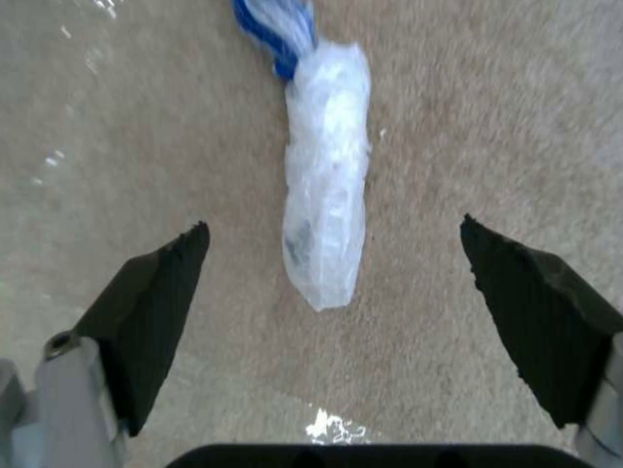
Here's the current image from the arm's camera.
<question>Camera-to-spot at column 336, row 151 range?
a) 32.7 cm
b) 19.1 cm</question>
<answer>b</answer>
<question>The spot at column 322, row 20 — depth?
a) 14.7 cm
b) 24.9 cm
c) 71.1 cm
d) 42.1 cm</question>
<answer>b</answer>
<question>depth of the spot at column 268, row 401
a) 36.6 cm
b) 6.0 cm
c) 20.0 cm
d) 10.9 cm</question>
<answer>c</answer>
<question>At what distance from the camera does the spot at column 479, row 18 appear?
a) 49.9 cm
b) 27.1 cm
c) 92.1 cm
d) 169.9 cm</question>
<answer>b</answer>
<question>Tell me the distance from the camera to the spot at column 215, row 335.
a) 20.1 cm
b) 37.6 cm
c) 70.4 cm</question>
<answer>a</answer>
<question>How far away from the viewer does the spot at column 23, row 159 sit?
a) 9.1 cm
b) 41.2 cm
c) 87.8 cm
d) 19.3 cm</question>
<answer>d</answer>
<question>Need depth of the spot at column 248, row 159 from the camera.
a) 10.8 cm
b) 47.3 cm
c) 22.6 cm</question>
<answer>c</answer>
